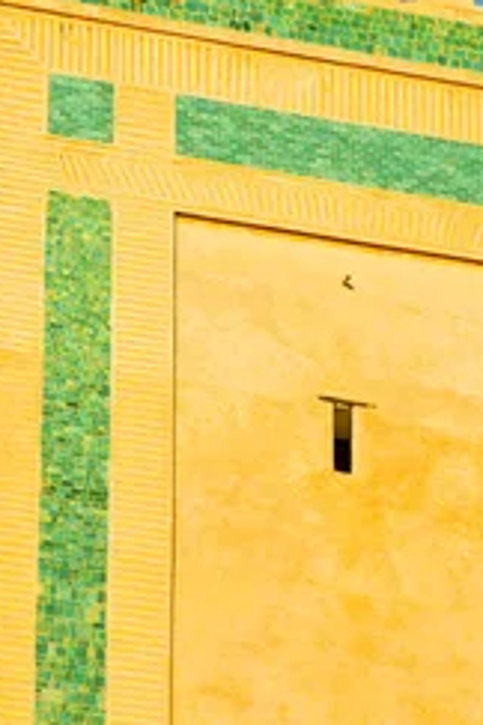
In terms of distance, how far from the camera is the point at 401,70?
64.8 ft

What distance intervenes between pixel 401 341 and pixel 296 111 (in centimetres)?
117

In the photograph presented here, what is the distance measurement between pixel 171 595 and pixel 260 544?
0.51 meters

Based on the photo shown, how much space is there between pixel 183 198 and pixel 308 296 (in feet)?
2.30

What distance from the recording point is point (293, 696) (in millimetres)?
18147

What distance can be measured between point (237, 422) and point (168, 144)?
1344 millimetres

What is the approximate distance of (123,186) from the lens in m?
19.0

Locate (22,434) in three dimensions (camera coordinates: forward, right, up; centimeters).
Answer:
(1830, -93, -30)

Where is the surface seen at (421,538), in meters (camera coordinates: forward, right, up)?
(18.74, 0.78, -0.76)

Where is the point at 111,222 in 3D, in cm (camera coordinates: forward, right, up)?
(1885, -57, 61)

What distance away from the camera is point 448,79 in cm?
1984

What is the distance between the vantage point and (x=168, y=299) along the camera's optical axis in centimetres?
1878

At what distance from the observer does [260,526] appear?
18454mm

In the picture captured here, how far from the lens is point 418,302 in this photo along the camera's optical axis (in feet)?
63.4

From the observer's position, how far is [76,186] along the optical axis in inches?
744

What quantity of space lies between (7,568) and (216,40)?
2856mm

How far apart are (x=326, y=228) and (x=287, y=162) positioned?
367 mm

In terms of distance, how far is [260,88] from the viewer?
1945cm
